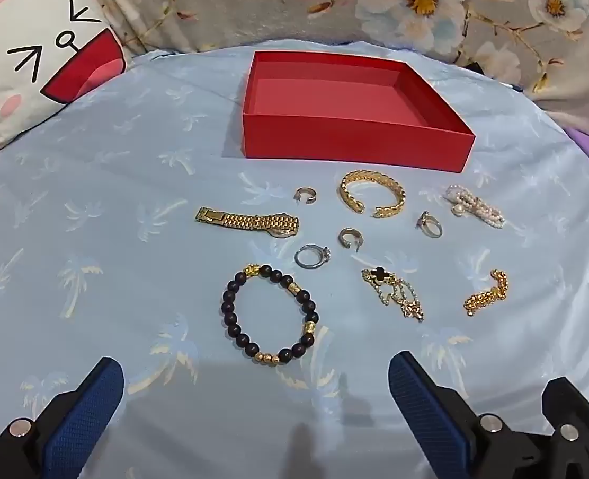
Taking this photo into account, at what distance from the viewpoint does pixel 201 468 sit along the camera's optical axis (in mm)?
130

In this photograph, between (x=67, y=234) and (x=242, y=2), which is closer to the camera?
(x=67, y=234)

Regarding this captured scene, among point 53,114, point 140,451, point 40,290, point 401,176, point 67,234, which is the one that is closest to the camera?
point 140,451

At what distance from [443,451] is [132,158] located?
0.357m

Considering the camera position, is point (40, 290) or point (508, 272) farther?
point (508, 272)

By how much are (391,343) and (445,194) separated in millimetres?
180

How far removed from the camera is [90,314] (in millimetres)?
184

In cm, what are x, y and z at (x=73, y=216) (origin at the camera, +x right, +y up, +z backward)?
(-19.9, 2.4, -24.7)

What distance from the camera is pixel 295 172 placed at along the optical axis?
11.99 inches

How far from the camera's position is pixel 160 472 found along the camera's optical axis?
0.125 m

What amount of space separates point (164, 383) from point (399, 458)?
0.454ft

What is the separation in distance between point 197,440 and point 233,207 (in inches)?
7.09

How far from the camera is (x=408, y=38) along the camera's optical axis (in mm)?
541

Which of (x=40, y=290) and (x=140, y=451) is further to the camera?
(x=40, y=290)

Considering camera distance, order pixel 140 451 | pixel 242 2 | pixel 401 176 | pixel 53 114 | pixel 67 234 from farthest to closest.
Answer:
pixel 242 2 → pixel 53 114 → pixel 401 176 → pixel 67 234 → pixel 140 451

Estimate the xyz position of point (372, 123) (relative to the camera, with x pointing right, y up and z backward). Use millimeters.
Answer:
(75, 109, -288)

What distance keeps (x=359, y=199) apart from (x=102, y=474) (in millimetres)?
278

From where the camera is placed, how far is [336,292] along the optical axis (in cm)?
21.3

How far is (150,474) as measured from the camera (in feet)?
0.405

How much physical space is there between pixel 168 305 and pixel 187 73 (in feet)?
1.405

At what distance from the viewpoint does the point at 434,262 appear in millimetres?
237

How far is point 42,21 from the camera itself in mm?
327

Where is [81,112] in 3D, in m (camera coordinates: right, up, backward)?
(-0.331, 0.212, -0.411)
